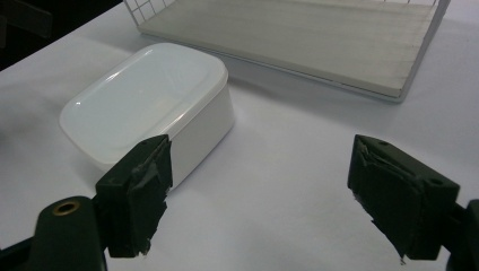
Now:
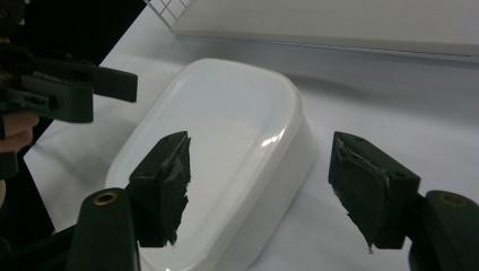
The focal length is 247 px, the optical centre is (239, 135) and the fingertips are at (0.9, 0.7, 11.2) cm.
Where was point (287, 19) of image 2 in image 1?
[233, 39]
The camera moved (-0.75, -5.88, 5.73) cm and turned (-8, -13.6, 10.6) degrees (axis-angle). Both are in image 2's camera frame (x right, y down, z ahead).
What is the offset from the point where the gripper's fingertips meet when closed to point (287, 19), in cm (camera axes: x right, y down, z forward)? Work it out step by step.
Match in image 1: (233, 39)
Lens distortion: small
Corrected for the turn = (233, 39) rotated by (8, 13.6, -10.6) degrees = (271, -8)
Shift in y = -8 - 19 = -27 px
Pixels from centre = -8 - 135 = -143 px
Depth = (focal length * move down - pixels from centre * move ahead) / shift = (247 * (-5.88) - (-143) * 5.73) / (-27) = (-1452.36 - (-819.39)) / (-27) = -632.97 / (-27) = 23.4 cm
Right of the camera = (x - centre x) * depth / focal length = (287 - 239) * 23.4 / 247 = 4.5 cm
Down from the camera = (y - centre y) * depth / focal length = (19 - 135) * 23.4 / 247 = -11.0 cm
From the fingertips = (right, down, depth) - fingertips = (4.5, -11.0, 23.4) - (0.9, 0.7, 11.2) = (3.6, -11.7, 12.2) cm
Between the fingers? no
